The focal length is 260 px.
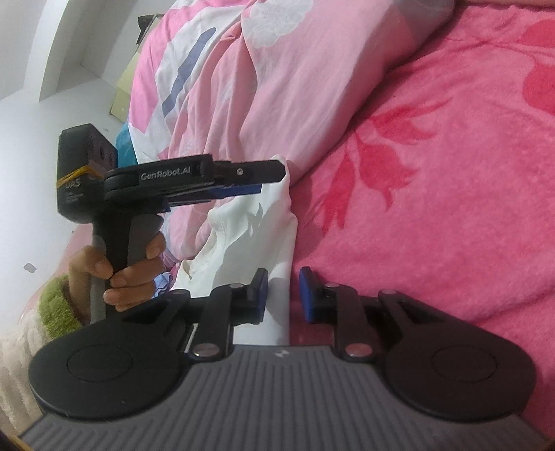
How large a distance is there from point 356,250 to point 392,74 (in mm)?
165

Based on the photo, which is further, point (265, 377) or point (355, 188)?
point (355, 188)

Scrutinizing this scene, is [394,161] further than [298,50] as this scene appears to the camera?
No

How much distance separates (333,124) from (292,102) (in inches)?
1.97

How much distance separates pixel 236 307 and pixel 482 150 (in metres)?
0.130

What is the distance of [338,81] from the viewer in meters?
0.189

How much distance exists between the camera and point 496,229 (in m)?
0.072

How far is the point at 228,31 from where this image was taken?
0.274m

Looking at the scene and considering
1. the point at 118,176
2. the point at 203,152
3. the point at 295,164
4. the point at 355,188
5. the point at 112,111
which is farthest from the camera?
the point at 112,111

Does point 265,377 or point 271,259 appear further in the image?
point 271,259

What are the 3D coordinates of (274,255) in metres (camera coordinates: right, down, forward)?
(-0.006, 0.023, 0.173)

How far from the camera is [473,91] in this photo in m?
0.113

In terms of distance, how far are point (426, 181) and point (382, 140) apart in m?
0.067

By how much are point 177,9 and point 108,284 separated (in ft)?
1.968

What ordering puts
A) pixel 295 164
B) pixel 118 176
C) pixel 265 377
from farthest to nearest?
pixel 295 164
pixel 118 176
pixel 265 377

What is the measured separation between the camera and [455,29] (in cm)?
14.7

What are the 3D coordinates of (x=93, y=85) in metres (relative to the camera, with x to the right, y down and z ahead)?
(-2.147, -1.523, 2.059)

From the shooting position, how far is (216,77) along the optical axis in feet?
0.977

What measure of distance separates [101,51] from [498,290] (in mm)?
3484

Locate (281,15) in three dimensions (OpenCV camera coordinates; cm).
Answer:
(-0.1, -21.8, 21.5)

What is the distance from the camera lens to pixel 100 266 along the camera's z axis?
15.2cm

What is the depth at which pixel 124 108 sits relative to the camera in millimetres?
2009

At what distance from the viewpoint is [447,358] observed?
0.049 m
